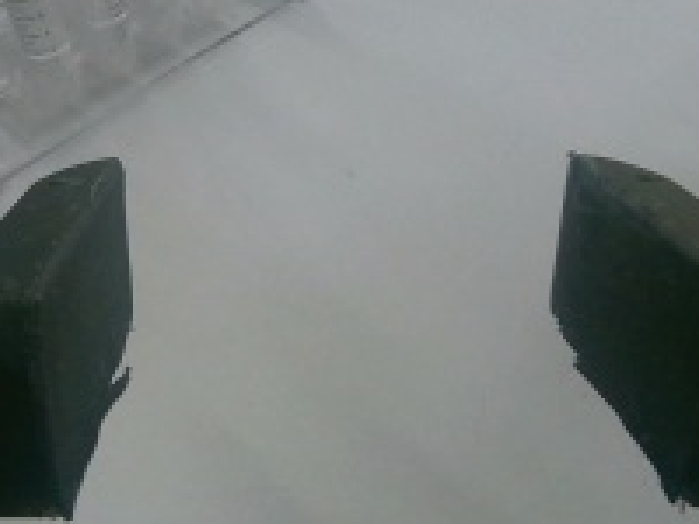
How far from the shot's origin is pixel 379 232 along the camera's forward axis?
229 millimetres

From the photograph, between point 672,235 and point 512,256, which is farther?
point 512,256

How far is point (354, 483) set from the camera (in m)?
0.179

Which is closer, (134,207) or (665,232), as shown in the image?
(665,232)

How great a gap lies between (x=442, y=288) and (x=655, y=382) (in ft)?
0.431

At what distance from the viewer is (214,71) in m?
0.277

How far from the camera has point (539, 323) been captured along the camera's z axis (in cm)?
20.9

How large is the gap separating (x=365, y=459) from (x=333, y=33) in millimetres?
176

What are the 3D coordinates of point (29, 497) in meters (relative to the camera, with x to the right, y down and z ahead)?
(-0.031, 0.023, 0.074)

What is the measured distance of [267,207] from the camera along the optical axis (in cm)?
23.4

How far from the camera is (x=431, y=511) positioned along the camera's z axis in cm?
17.5

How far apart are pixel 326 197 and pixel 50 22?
0.335ft

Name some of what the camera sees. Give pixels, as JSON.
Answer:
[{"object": "clear rack", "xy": [57, 47]}]

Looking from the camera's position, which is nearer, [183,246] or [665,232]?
[665,232]

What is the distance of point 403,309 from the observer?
21.1cm

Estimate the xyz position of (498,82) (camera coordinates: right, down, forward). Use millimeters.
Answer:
(53, -65, 274)

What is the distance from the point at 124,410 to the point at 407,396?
7.1 cm

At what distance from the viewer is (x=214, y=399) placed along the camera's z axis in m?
0.192
